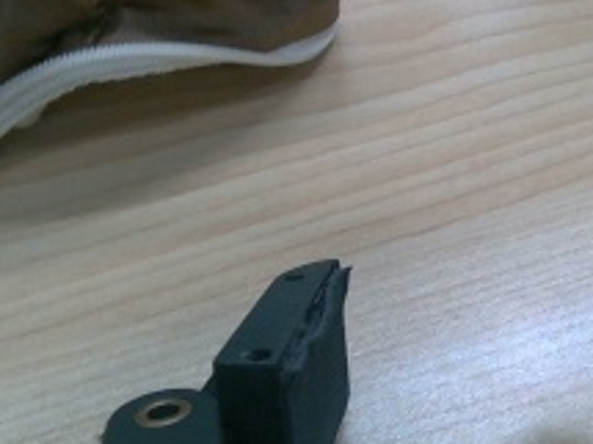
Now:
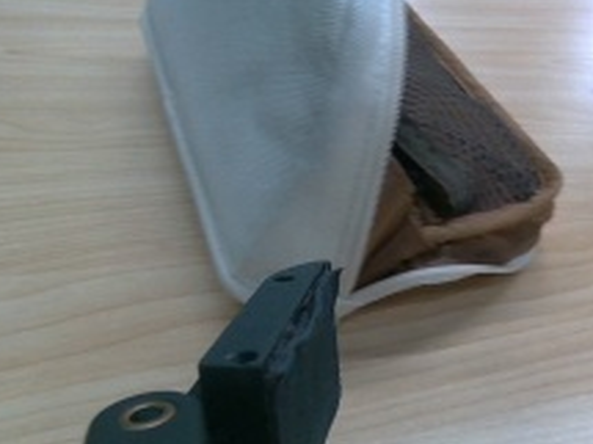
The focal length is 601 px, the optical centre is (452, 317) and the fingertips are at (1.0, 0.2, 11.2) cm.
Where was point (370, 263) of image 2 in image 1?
out of view
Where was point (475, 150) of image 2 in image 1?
out of view
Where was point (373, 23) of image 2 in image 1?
out of view
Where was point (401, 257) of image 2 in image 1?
[37, 33]
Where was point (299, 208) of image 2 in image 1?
out of view
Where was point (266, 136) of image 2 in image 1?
out of view
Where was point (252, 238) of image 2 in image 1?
out of view
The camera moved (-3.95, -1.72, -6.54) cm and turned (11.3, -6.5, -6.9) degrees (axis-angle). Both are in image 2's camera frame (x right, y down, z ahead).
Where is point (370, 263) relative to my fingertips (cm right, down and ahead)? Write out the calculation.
Match in image 1: out of view, so can't triangulate
Estimated depth ≈ 18.5 cm
Right of the camera = (x − centre x) × depth ÷ focal length = (370 − 452) × 18.5 ÷ 601 = -2.5 cm
Down from the camera = (y − centre y) × depth ÷ focal length = (263 − 317) × 18.5 ÷ 601 = -1.7 cm
Offset = (right, down, depth) − fingertips = (-2.5, -1.7, 18.5) − (1.0, 0.2, 11.2) = (-3.5, -1.9, 7.3) cm
Between the fingers? no
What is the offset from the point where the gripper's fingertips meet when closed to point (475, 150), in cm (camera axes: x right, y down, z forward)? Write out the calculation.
Match in image 1: out of view, so can't triangulate
Estimated depth ≈ 20.5 cm
Right of the camera = (x − centre x) × depth ÷ focal length = (475 − 452) × 20.5 ÷ 601 = 0.8 cm
Down from the camera = (y − centre y) × depth ÷ focal length = (150 − 317) × 20.5 ÷ 601 = -5.7 cm
Offset = (right, down, depth) − fingertips = (0.8, -5.7, 20.5) − (1.0, 0.2, 11.2) = (-0.2, -5.9, 9.3) cm
Between the fingers? no
